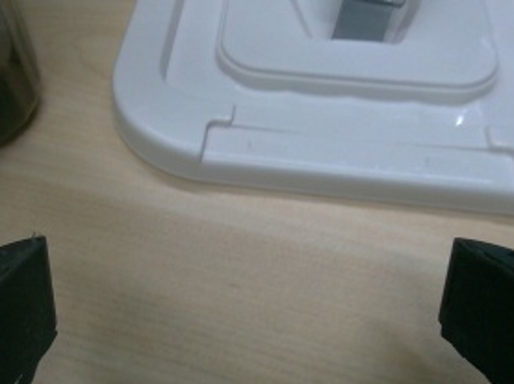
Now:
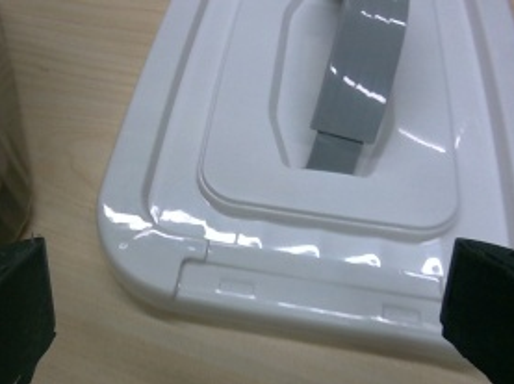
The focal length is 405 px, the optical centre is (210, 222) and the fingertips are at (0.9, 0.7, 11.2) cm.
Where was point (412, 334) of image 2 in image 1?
[458, 188]
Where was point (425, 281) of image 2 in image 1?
[469, 135]
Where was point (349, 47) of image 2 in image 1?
out of view
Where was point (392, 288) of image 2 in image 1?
[434, 143]
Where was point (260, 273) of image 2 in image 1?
[290, 138]
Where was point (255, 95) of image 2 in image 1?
out of view
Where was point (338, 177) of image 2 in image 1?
[366, 45]
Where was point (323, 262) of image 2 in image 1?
[357, 124]
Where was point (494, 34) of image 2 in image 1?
out of view
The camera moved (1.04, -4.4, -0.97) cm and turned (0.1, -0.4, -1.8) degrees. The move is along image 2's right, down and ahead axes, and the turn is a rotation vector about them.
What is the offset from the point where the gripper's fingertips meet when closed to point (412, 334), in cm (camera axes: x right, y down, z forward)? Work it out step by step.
Same point in image 1: (458, 188)
Lens distortion: small
With the camera's turn undone = (458, 188) rotated by (-0.1, 0.4, 1.8) degrees = (463, 196)
Parallax in y = 196 - 334 = -138 px
Pixels from centre = 196 - 222 = -26 px
Depth = (focal length · move down - pixels from centre · move ahead) / parallax = (405 · (-4.4) - (-26) · (-0.97)) / (-138) = (-1782 - 25.22) / (-138) = -1807.22 / (-138) = 13.1 cm
Right of the camera = (x - centre x) · depth / focal length = (412 - 210) · 13.1 / 405 = 6.5 cm
Down from the camera = (y - centre y) · depth / focal length = (334 - 222) · 13.1 / 405 = 3.6 cm
Offset = (right, down, depth) - fingertips = (6.5, 3.6, 13.1) - (0.9, 0.7, 11.2) = (5.6, 2.9, 1.9) cm
Would closing now pinch that exact spot? no
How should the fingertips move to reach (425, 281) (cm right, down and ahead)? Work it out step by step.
Same point in image 1: (469, 135)
Lens distortion: small
With the camera's turn undone = (469, 135) rotated by (-0.1, 0.4, 1.8) degrees = (476, 144)
Parallax in y = 144 - 281 = -137 px
Pixels from centre = 144 - 222 = -78 px
Depth = (focal length · move down - pixels from centre · move ahead) / parallax = (405 · (-4.4) - (-78) · (-0.97)) / (-137) = (-1782 - 75.66) / (-137) = -1857.66 / (-137) = 13.6 cm
Right of the camera = (x - centre x) · depth / focal length = (425 - 210) · 13.6 / 405 = 7.2 cm
Down from the camera = (y - centre y) · depth / focal length = (281 - 222) · 13.6 / 405 = 2.0 cm
Offset = (right, down, depth) - fingertips = (7.2, 2.0, 13.6) - (0.9, 0.7, 11.2) = (6.3, 1.3, 2.4) cm
Would closing now pinch that exact spot? no
